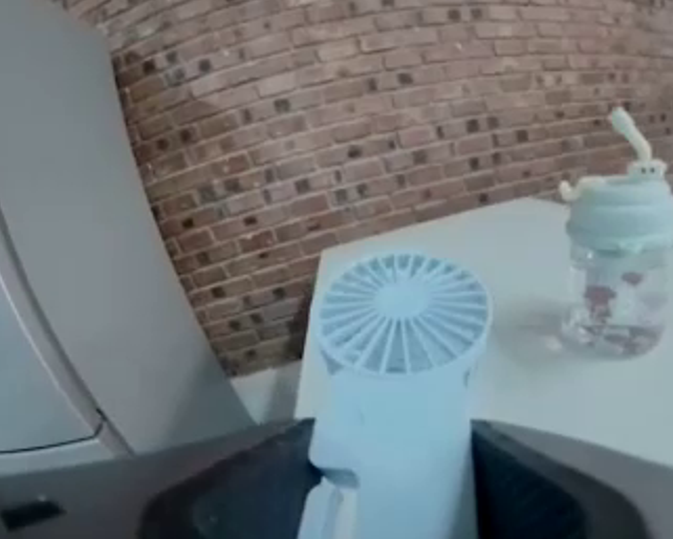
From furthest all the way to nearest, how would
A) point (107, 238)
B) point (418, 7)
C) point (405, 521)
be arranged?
point (418, 7), point (107, 238), point (405, 521)

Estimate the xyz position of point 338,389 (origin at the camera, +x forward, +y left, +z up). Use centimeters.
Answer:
(10.3, 0.0, -4.0)

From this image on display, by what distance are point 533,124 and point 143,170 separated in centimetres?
127.5

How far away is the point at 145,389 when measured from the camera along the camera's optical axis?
63.6 centimetres

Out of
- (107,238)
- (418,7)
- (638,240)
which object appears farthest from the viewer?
(418,7)

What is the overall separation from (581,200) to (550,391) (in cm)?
16.3

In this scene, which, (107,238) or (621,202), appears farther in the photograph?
(107,238)

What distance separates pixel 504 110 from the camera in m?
0.88

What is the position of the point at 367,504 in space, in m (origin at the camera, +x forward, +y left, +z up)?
(0.079, -0.006, -0.067)

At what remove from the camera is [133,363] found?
2.052 feet

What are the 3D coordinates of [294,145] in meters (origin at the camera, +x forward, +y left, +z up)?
(0.910, 0.130, 0.361)

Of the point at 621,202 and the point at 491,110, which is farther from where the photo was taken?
the point at 491,110

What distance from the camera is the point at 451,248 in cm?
60.6

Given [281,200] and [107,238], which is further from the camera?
[281,200]

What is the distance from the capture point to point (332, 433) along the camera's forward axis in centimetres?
9.7

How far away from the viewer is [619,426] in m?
0.16

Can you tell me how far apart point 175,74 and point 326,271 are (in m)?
0.75

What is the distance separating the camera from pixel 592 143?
0.91m

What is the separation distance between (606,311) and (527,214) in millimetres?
543

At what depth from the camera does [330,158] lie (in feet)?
3.04

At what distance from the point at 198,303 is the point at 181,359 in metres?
0.27

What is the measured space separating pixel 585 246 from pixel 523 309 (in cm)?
15.2

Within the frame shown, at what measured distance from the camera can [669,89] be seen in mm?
817
